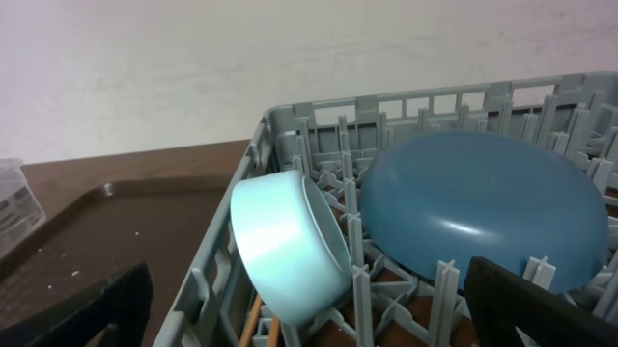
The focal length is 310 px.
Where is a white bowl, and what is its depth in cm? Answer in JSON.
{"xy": [293, 249], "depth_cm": 19.0}
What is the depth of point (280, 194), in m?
0.215
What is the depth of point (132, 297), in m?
0.085
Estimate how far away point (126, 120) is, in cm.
62.4
